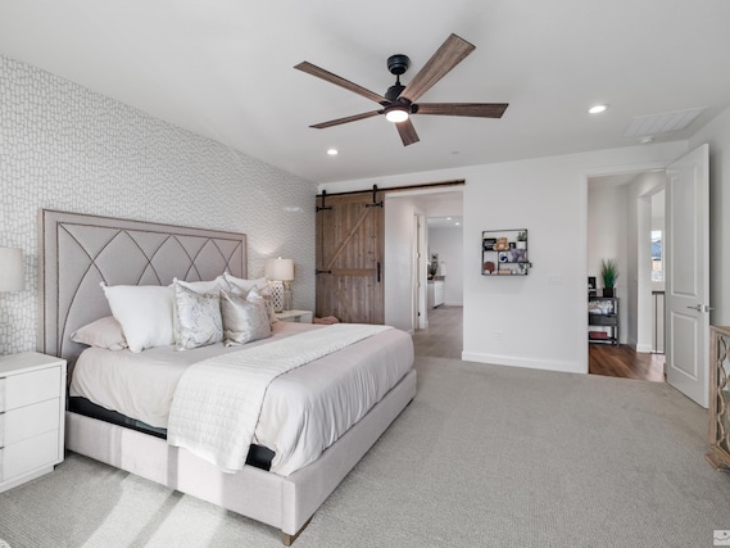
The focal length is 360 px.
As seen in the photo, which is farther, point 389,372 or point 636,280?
point 636,280

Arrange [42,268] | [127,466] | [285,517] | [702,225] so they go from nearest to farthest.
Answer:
[285,517] → [127,466] → [42,268] → [702,225]

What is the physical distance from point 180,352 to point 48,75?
2213mm

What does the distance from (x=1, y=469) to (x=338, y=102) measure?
10.4 feet

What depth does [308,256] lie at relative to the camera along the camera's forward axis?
5630mm

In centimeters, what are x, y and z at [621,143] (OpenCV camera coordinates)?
(281, -143, 389)

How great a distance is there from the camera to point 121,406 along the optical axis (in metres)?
2.13

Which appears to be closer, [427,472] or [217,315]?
[427,472]

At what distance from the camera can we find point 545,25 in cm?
199

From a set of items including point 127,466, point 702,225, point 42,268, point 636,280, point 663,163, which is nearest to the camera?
point 127,466

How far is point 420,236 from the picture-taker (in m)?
7.60

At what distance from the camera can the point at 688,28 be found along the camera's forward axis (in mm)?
2013

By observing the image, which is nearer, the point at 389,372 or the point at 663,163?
the point at 389,372

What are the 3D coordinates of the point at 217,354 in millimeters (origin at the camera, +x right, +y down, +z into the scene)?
(-954, 522, 2314)

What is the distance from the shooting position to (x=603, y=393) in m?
3.52

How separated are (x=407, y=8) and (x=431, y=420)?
2.80 meters

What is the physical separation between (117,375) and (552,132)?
4.21 m

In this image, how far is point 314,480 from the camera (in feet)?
5.62

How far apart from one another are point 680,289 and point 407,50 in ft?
11.4

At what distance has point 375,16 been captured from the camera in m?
1.92

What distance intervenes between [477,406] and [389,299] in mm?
2628

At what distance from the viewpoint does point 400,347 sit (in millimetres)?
2989

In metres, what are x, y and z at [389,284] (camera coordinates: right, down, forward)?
(0.39, 0.16, 5.67)
